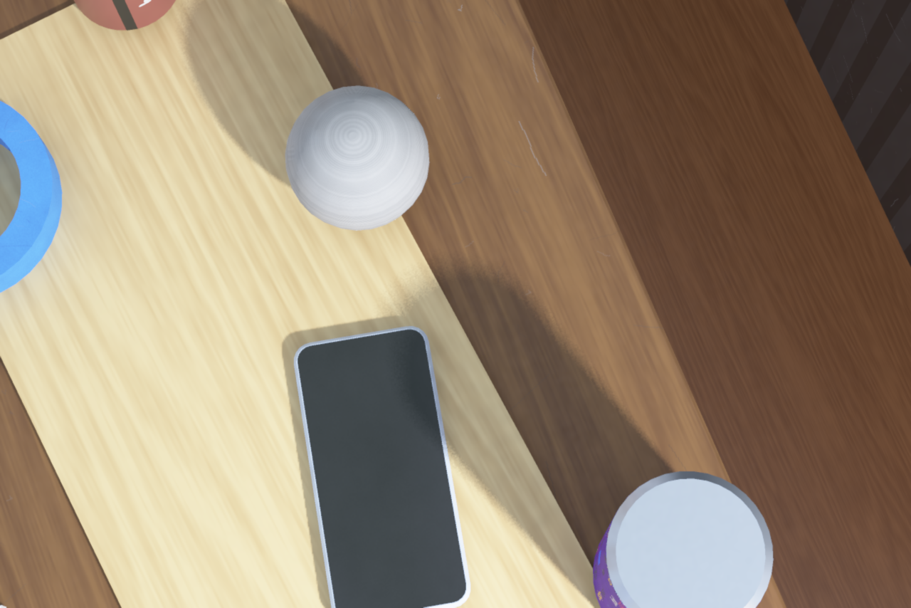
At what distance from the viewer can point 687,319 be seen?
5.648 feet

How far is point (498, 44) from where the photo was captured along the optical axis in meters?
1.032

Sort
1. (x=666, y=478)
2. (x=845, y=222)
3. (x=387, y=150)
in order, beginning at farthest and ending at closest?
(x=845, y=222)
(x=387, y=150)
(x=666, y=478)

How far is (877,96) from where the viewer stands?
1.641 m

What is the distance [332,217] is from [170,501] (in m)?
0.165

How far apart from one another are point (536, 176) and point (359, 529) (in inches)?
8.12

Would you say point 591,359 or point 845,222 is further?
point 845,222

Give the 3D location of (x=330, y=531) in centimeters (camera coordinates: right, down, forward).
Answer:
(-6.2, 11.3, 96.2)

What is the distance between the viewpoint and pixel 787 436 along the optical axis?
1696 millimetres

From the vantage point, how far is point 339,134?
943 mm

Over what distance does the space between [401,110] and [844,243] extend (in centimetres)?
86.3

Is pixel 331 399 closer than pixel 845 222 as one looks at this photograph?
Yes

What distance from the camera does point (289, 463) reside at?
979 mm

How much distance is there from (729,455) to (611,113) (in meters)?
0.329

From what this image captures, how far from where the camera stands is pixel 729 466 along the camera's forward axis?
1691 mm

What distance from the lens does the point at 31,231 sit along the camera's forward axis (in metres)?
0.983

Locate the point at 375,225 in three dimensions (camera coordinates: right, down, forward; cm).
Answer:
(-4.0, -3.9, 97.0)
